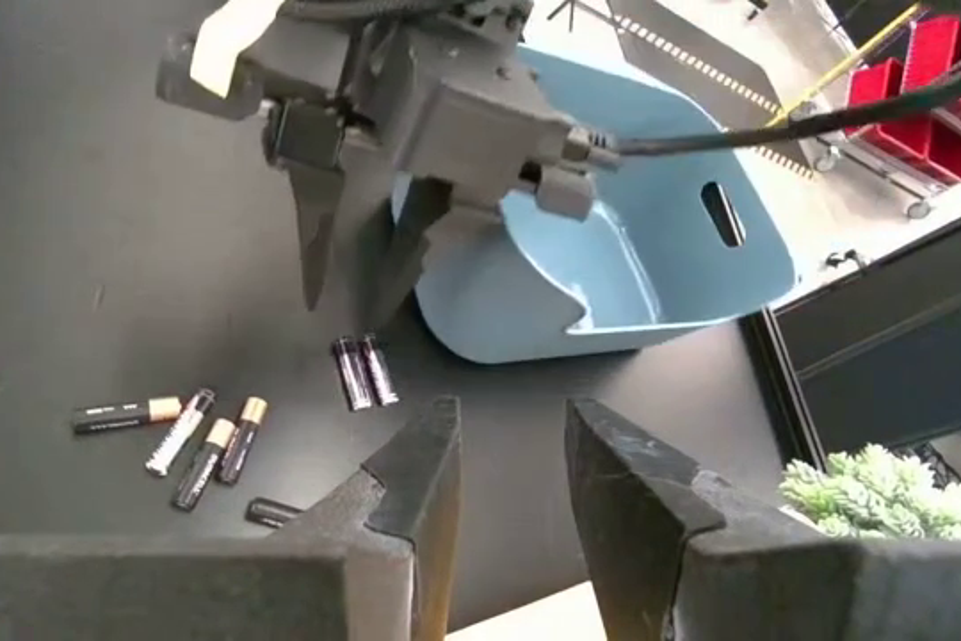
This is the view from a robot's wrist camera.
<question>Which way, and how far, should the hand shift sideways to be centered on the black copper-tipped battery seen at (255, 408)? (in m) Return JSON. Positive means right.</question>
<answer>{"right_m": -0.110}</answer>
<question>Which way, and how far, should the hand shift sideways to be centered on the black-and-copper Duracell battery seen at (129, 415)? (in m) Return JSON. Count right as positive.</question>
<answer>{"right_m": -0.158}</answer>
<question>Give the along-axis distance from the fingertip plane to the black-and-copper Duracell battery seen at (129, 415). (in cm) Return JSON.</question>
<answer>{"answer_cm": 13.2}</answer>
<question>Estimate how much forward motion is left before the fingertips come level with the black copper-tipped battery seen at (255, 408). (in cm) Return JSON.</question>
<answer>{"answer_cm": 15.9}</answer>
